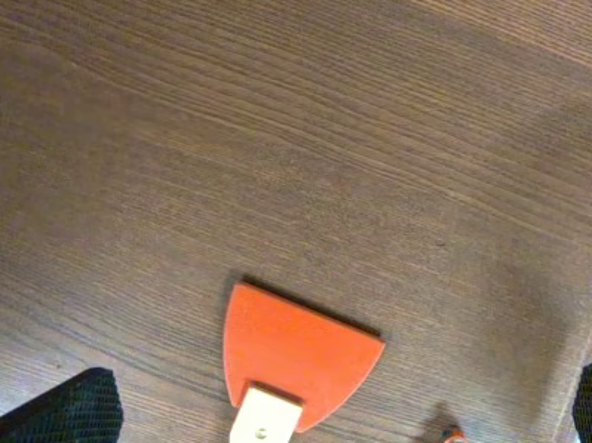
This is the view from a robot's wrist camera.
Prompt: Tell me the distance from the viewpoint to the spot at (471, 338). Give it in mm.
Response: Somewhere near 289 mm.

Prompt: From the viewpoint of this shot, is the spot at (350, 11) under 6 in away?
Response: no

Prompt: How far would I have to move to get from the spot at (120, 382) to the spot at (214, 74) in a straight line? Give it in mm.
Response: That's roughly 200 mm.

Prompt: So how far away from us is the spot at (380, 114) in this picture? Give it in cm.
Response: Depth: 28.8 cm.

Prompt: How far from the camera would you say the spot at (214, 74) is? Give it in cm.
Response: Estimated at 29.8 cm.

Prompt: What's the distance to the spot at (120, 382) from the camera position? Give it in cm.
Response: Estimated at 31.5 cm.

